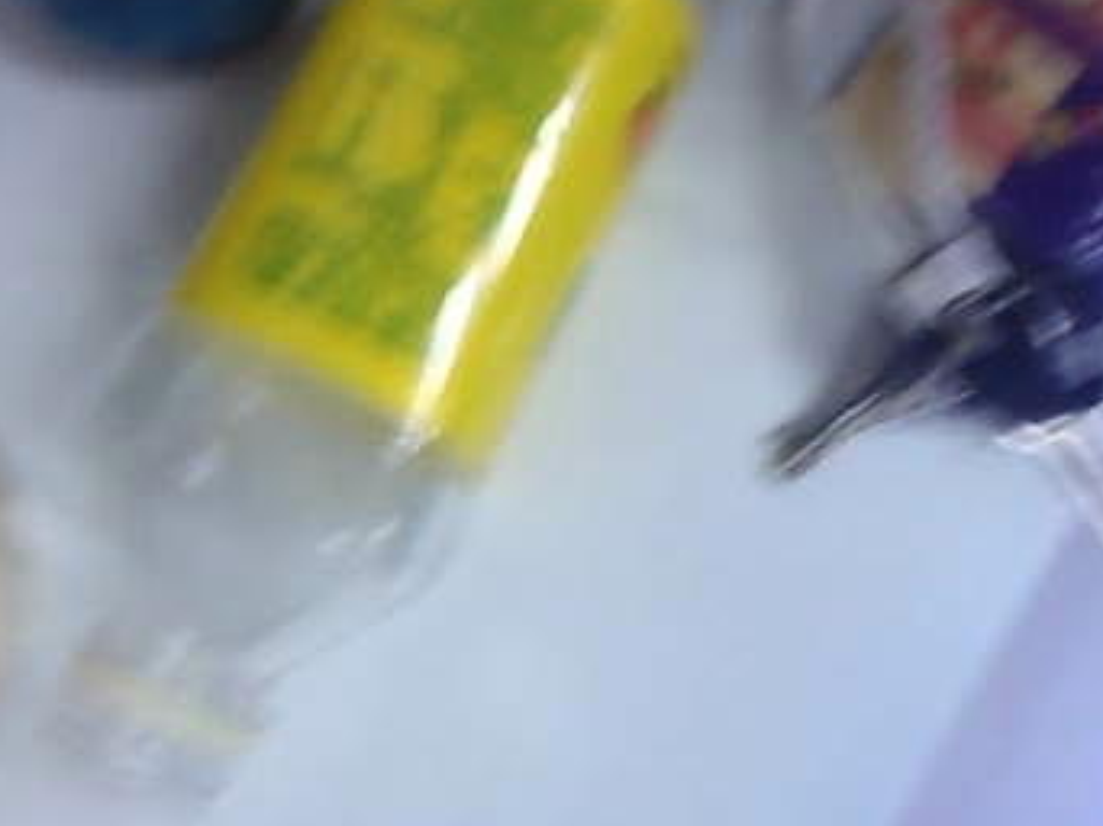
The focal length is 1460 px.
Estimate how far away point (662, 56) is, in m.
0.24
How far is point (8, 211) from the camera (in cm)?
27.6
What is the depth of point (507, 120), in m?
0.23
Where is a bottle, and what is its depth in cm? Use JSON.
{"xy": [317, 395], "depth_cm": 21.6}
